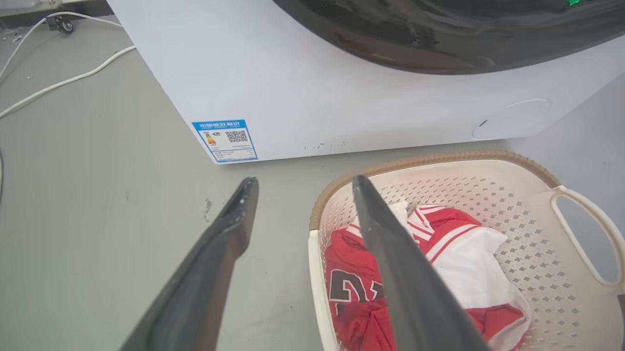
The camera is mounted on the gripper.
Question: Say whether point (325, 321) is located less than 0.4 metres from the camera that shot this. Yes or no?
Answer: yes

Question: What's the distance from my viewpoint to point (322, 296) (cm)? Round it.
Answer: ~20 centimetres

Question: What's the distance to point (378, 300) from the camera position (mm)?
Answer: ~304 millimetres

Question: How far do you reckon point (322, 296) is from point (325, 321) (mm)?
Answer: ~20 millimetres

